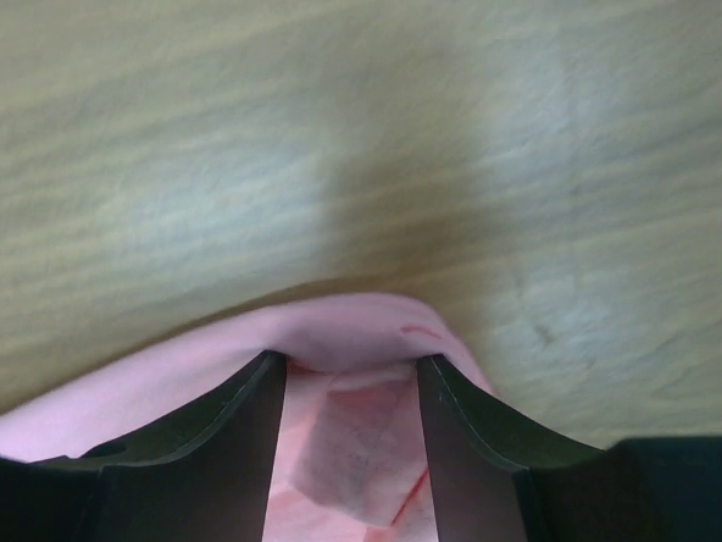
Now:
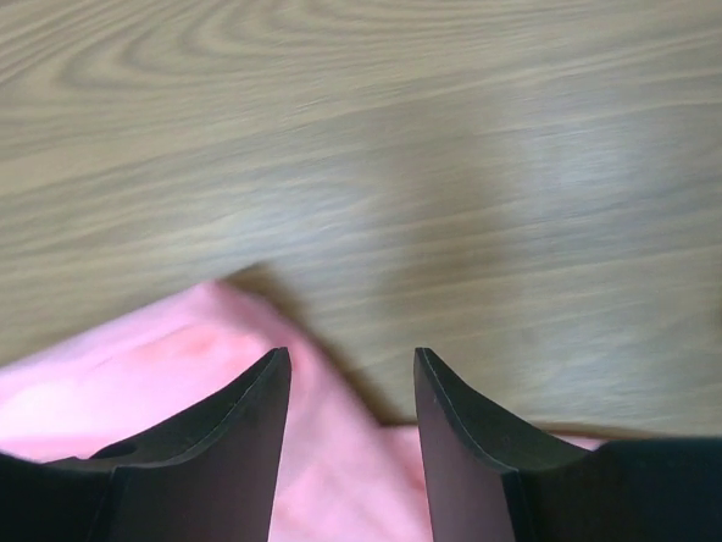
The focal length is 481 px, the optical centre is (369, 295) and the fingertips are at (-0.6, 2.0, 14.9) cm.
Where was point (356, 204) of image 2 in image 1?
[292, 168]
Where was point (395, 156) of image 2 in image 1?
[340, 94]
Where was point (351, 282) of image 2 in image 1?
[299, 279]
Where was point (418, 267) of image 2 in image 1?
[389, 252]
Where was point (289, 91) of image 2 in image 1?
[173, 5]
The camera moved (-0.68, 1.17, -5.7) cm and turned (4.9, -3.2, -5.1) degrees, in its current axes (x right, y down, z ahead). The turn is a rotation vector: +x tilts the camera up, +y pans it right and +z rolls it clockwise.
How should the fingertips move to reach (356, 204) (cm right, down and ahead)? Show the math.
Match in image 1: (292, 168)
Lens distortion: small
Without the rotation = (292, 168) rotated by (-4.9, 3.2, 5.1) degrees = (330, 207)
Disparity in x = 330 − 356 = -26 px
Pixels from centre = 330 − 369 = -39 px
Depth = (focal length × move right − pixels from centre × move ahead) / disparity = (481 × (-0.68) − (-39) × (-5.7)) / (-26) = (-327.08 − 222.3) / (-26) = -549.38 / (-26) = 21.1 cm
Right of the camera = (x − centre x) × depth / focal length = (356 − 369) × 21.1 / 481 = -0.6 cm
Down from the camera = (y − centre y) × depth / focal length = (204 − 295) × 21.1 / 481 = -4.0 cm
From the fingertips = (right, down, depth) − fingertips = (-0.6, -4.0, 21.1) − (-0.6, 2.0, 14.9) = (0.0, -6.0, 6.2) cm
Between the fingers? no
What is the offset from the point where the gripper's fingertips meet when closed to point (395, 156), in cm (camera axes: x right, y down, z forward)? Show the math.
Match in image 1: (340, 94)
Lens distortion: small
Without the rotation = (340, 94) rotated by (-4.9, 3.2, 5.1) degrees = (383, 140)
Disparity in y = 140 − 156 = -16 px
Pixels from centre = 140 − 295 = -155 px
Depth = (focal length × move down − pixels from centre × move ahead) / disparity = (481 × 1.17 − (-155) × (-5.7)) / (-16) = (562.77 − 883.5) / (-16) = -320.73 / (-16) = 20.0 cm
Right of the camera = (x − centre x) × depth / focal length = (395 − 369) × 20.0 / 481 = 1.1 cm
Down from the camera = (y − centre y) × depth / focal length = (156 − 295) × 20.0 / 481 = -5.8 cm
From the fingertips = (right, down, depth) − fingertips = (1.1, -5.8, 20.0) − (-0.6, 2.0, 14.9) = (1.7, -7.8, 5.1) cm
Between the fingers? no
